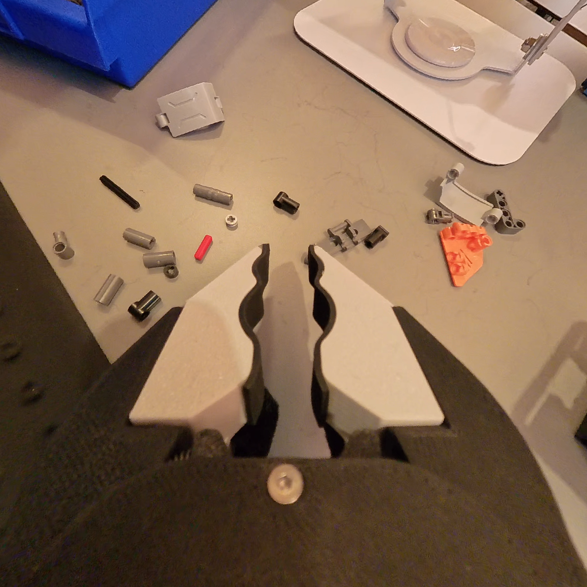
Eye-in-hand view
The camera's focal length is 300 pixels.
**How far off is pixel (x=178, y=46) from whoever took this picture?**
0.231 metres

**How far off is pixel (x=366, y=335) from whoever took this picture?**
0.085 metres

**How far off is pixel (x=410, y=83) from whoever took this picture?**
0.242 metres

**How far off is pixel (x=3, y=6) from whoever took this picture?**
0.162 metres

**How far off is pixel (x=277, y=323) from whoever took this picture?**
0.169 metres

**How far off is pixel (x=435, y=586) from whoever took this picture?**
0.042 metres

